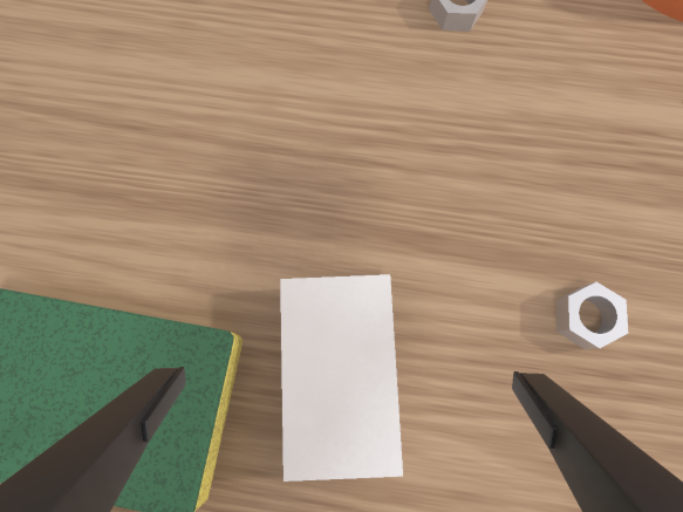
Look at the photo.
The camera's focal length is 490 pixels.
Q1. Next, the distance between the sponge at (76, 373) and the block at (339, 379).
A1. 0.107 m.

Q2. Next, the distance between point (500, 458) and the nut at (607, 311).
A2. 0.083 m.

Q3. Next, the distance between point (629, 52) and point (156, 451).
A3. 0.301 m.

